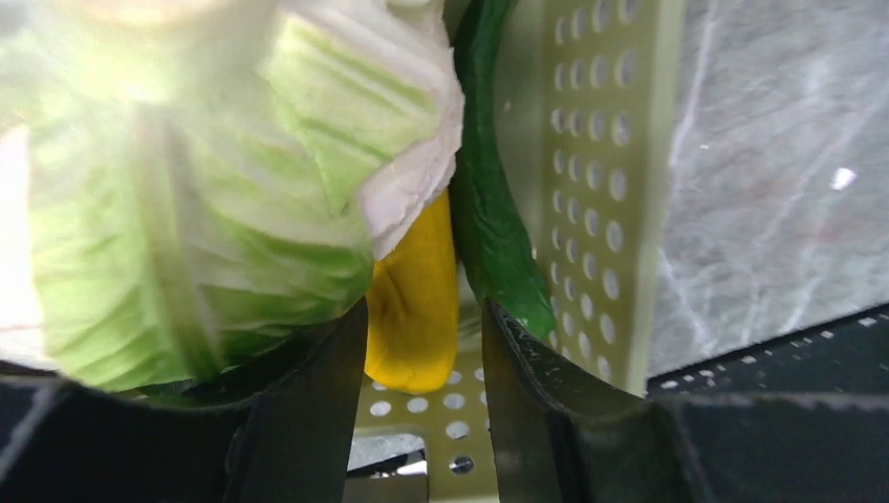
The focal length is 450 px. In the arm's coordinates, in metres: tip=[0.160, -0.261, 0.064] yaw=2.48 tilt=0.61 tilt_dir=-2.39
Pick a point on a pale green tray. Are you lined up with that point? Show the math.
Pale green tray: at (587, 65)
Where the gripper would land if it went straight down: (423, 301)
Gap right in the picture ≈ 0.051 m
Gap up in the picture ≈ 0.076 m
Picture right, in the arm's axes = (cos(yaw), sin(yaw)) = (cos(2.48), sin(2.48)) = (-0.789, 0.614)
Picture up, in the arm's axes = (-sin(yaw), cos(yaw)) = (-0.614, -0.789)
Move = gap right · picture right + gap up · picture up = 0.051 · (-0.789, 0.614) + 0.076 · (-0.614, -0.789) = (-0.087, -0.029) m
Target = tip + move = (0.160, -0.261) + (-0.087, -0.029) = (0.073, -0.290) m
Distance to move = √((-0.087)² + (-0.029)²) = 0.092 m
Lined up (within 0.02 m)? 0.092 ≥ 0.02, so no
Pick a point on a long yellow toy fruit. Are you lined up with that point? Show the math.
Long yellow toy fruit: at (412, 293)
Where the gripper would land if it went straight down: (423, 301)
Gap right in the picture ≈ -0.005 m
Gap up in the picture ≈ 0.003 m
Picture right, in the arm's axes = (cos(yaw), sin(yaw)) = (cos(2.48), sin(2.48)) = (-0.789, 0.614)
Picture up, in the arm's axes = (-sin(yaw), cos(yaw)) = (-0.614, -0.789)
Move = gap right · picture right + gap up · picture up = -0.005 · (-0.789, 0.614) + 0.003 · (-0.614, -0.789) = (0.002, -0.005) m
Target = tip + move = (0.160, -0.261) + (0.002, -0.005) = (0.162, -0.266) m
Distance to move = √(0.002² + (-0.005)²) = 0.005 m
Lined up (within 0.02 m)? 0.005 < 0.02, so yes
